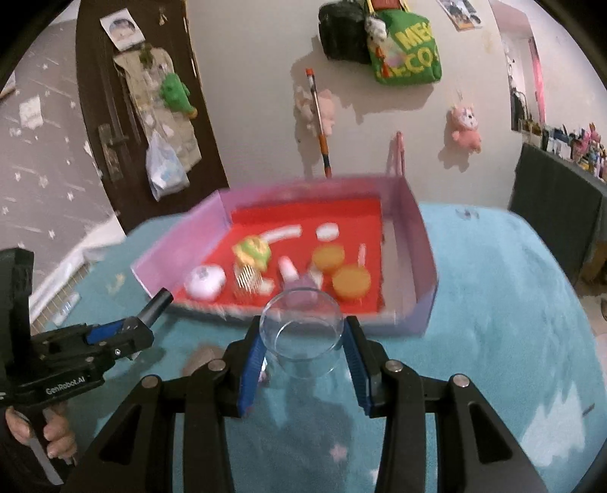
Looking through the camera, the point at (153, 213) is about 880 mm away.
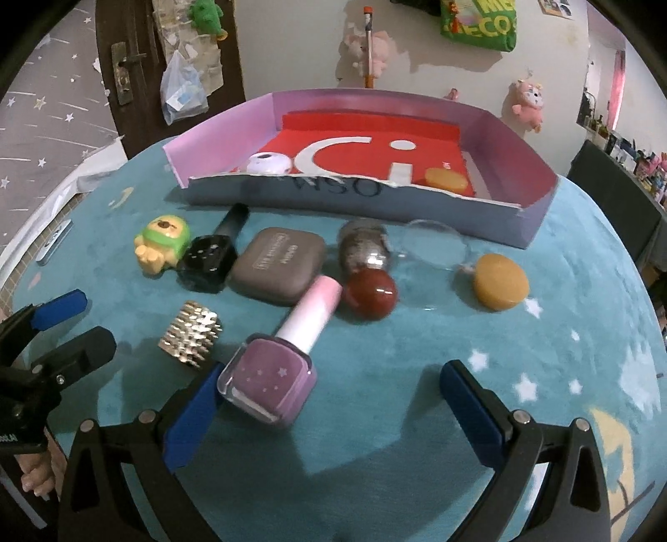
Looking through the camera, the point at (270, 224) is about 186 mm away.
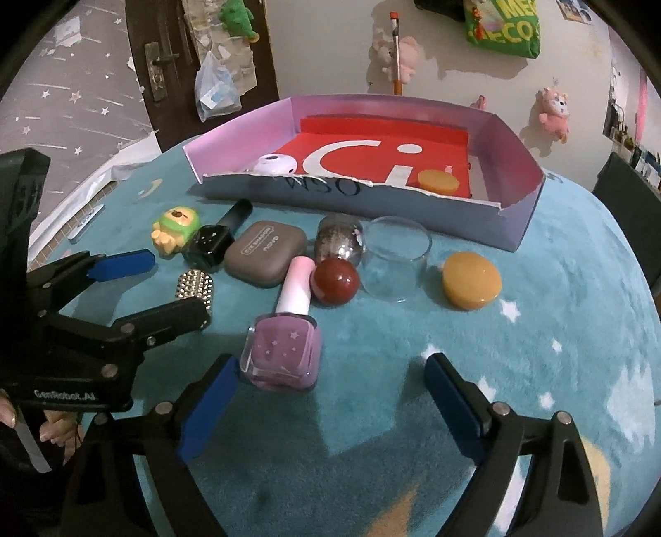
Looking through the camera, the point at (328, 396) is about 113 mm away.
